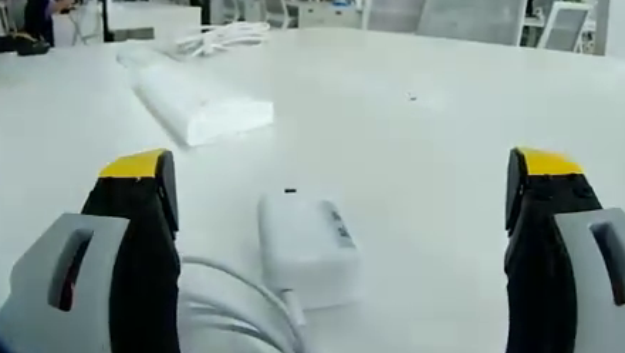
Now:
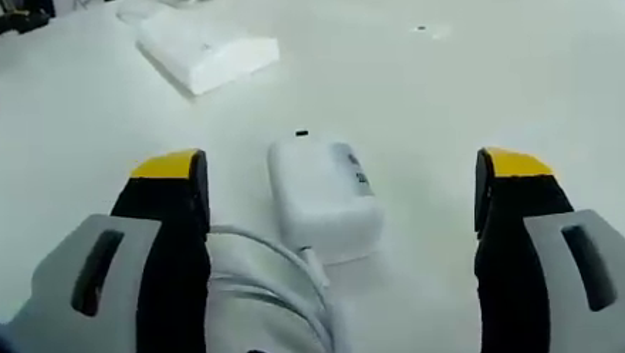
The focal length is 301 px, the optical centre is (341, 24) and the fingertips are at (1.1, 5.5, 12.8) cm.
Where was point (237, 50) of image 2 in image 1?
[233, 109]
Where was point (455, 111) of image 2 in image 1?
[441, 176]
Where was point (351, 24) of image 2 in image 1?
[344, 93]
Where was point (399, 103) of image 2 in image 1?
[387, 168]
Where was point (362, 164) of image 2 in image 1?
[345, 221]
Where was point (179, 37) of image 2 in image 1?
[177, 89]
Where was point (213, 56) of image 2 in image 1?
[209, 111]
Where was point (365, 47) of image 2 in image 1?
[357, 115]
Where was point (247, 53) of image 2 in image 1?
[242, 113]
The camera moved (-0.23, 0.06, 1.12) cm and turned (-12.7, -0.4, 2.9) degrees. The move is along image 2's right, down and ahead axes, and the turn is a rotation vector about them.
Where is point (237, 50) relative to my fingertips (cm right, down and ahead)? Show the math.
Match in image 1: (233, 109)
Lens distortion: small
With the camera's turn undone = (233, 109) rotated by (12.7, 0.4, -2.9) degrees = (242, 45)
Disparity in x = 242 - 237 = 5 px, too small to triangulate
Estimated depth ≈ 23.6 cm
Right of the camera ≈ -8.5 cm
Down from the camera ≈ 2.1 cm
From the fingertips = (right, down, depth) - fingertips = (-8.5, 2.1, 23.6) - (1.1, 5.5, 12.8) = (-9.6, -3.4, 10.8) cm
Between the fingers? no
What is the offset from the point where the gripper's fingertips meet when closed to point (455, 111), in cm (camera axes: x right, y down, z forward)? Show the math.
Match in image 1: (441, 176)
Lens distortion: too large to triangulate
Estimated depth ≈ 19.3 cm
Right of the camera ≈ 7.9 cm
Down from the camera ≈ 6.1 cm
From the fingertips = (right, down, depth) - fingertips = (7.9, 6.1, 19.3) - (1.1, 5.5, 12.8) = (6.8, 0.6, 6.5) cm
Between the fingers? no
